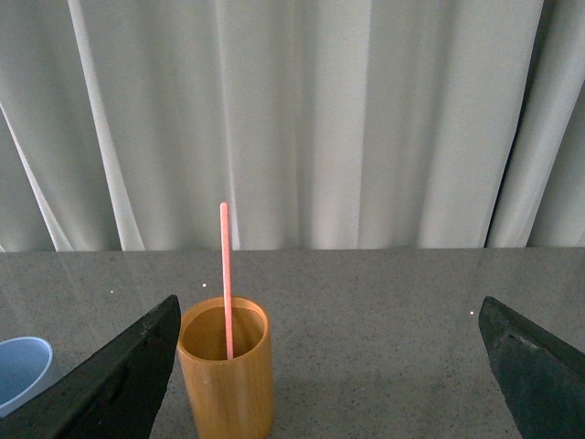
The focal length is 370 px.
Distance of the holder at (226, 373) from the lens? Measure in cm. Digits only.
28
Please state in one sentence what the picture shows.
The picture shows an orange cup with a pink stick standing in it, with part of a blue cup-like object at the left and two dark gripper fingers in the foreground.
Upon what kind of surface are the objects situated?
A dark grey, speckled surface
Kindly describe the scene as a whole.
An orange cup containing an upright pink stick stands on a dark grey surface, left of centre. A blue, cup-like object is partly visible at the left edge, and dark gripper fingers enter from both sides. Pale grey curtains hang across the background.
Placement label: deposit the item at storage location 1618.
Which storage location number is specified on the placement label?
1618
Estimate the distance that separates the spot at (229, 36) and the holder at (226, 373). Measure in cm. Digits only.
40
